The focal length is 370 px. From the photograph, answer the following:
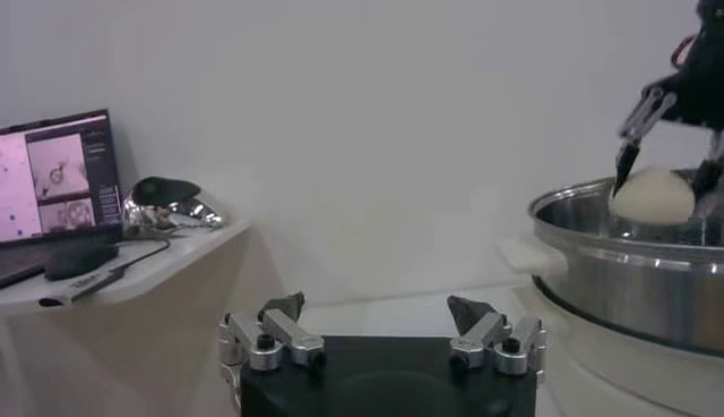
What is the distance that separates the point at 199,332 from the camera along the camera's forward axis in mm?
813

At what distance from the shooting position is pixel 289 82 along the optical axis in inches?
28.08

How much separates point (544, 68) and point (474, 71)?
0.12 m

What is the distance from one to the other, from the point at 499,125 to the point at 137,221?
2.276ft

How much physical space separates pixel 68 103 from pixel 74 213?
0.762 feet

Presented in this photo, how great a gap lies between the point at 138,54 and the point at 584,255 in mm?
847

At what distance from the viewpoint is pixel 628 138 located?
39.9 cm

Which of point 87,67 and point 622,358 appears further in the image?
point 87,67

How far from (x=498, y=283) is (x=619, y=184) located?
346mm

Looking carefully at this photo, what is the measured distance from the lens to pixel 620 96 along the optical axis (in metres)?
0.65

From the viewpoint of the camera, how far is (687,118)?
372 millimetres

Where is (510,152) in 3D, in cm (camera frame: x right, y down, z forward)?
(27.4, -11.4, 68.6)

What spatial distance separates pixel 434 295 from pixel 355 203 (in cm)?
23.5

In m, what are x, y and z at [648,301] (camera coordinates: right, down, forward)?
(0.197, 0.060, 0.253)

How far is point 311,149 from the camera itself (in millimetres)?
727

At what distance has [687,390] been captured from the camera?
9.88 inches

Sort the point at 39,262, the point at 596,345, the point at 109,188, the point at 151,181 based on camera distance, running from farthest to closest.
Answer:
the point at 109,188 > the point at 151,181 > the point at 39,262 > the point at 596,345

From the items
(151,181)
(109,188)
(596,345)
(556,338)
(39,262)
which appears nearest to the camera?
(596,345)

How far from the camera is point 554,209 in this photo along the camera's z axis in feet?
1.41

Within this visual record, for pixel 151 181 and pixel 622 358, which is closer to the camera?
pixel 622 358

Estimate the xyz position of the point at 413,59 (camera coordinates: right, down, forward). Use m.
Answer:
(0.094, -0.283, 0.680)

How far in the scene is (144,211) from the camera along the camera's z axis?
0.69 meters

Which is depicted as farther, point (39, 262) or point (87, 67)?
point (87, 67)
